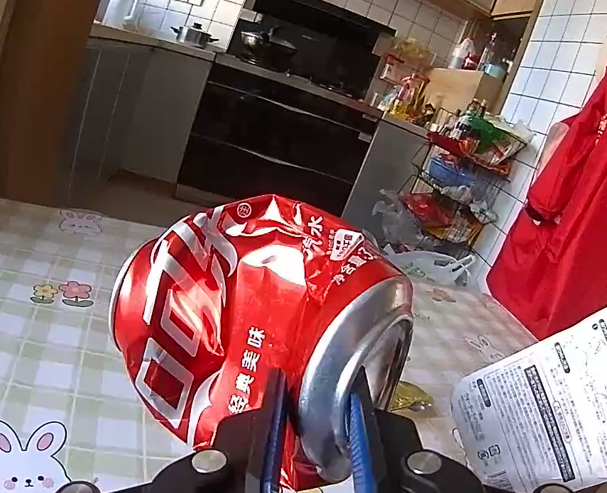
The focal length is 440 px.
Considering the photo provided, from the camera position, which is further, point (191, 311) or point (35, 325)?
point (35, 325)

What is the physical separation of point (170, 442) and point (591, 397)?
1.084ft

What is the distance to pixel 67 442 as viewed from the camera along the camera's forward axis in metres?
0.293

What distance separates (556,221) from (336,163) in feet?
4.593

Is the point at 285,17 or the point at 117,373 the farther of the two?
the point at 285,17

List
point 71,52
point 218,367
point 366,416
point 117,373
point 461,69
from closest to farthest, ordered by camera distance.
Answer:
point 366,416, point 218,367, point 117,373, point 71,52, point 461,69

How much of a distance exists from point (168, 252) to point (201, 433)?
6.3 centimetres

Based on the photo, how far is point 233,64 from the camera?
2037 millimetres

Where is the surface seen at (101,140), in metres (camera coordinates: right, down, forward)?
(-0.865, -0.460, 1.699)

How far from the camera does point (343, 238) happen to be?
5.28 inches

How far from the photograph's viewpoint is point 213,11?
7.891 feet

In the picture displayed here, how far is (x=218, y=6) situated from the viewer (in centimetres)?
239.6

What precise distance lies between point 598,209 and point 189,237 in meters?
1.111

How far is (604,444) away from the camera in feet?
0.672

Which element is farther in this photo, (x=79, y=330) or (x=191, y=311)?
(x=79, y=330)

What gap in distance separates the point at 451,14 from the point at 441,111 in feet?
2.915

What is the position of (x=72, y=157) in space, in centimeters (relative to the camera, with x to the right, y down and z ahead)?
(-83.2, -32.7, 139.9)

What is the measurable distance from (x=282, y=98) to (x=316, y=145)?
0.310 meters

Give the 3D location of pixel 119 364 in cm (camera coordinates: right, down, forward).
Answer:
(-18.7, 11.7, 40.3)

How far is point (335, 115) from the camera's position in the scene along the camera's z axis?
7.216 feet

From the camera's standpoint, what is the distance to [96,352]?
0.406 meters

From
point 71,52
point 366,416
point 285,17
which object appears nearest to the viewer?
point 366,416

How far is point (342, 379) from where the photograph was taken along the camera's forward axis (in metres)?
0.106
